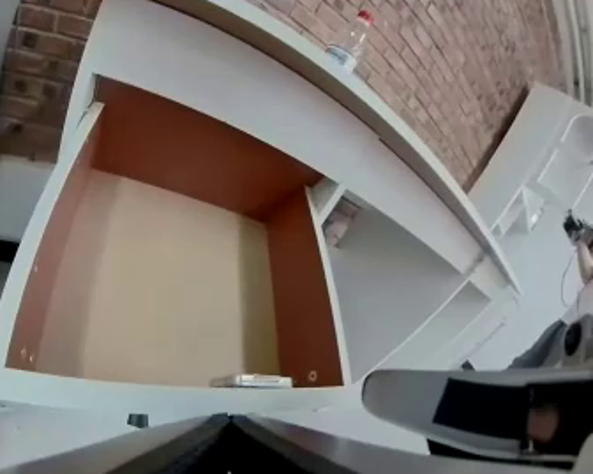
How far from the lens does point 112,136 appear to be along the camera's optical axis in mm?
259

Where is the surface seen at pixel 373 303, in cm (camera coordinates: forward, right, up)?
(85.1, 25.0, -20.7)

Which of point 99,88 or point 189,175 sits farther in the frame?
point 189,175

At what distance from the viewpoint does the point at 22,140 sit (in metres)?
0.481

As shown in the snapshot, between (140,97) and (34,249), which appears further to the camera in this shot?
(140,97)

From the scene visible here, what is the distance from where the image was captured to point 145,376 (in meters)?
0.202

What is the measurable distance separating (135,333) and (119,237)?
117mm

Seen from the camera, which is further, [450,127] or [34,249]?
[450,127]

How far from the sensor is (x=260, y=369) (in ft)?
0.963

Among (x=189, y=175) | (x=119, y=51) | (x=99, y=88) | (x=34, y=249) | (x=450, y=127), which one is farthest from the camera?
(x=450, y=127)

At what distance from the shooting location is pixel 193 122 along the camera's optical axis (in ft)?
0.913

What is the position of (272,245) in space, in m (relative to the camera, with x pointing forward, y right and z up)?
(0.411, -0.036, -0.013)

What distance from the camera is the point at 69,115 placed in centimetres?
18.6

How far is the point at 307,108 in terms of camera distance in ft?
0.940

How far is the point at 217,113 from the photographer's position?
251 millimetres

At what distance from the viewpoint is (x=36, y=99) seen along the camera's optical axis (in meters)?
0.462

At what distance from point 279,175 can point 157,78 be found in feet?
0.647

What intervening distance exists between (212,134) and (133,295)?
20.5 centimetres

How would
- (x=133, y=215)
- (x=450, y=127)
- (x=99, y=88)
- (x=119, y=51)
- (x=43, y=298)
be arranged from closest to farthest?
(x=43, y=298) → (x=119, y=51) → (x=99, y=88) → (x=133, y=215) → (x=450, y=127)

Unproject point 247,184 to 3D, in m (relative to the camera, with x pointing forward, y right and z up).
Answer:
(0.375, -0.066, 0.076)

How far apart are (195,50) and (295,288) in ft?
0.932

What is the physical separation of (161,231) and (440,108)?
4.544ft

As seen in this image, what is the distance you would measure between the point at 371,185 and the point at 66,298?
1.310 ft
